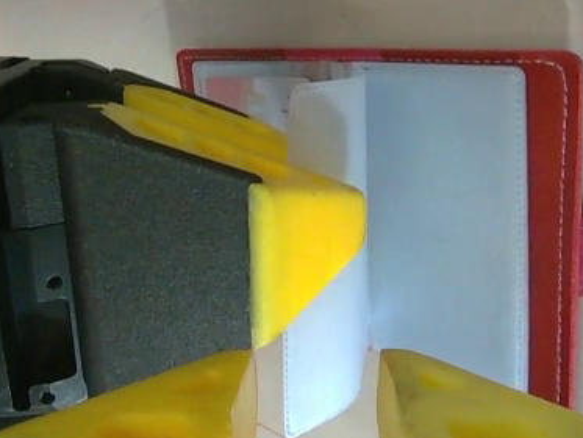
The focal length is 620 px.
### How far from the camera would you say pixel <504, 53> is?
148 mm

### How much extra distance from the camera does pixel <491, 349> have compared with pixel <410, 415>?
97 mm

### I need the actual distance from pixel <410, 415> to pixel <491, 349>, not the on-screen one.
106 mm

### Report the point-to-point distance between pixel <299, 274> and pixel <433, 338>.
71 mm

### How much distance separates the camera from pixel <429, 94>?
158 mm

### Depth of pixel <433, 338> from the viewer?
182 mm

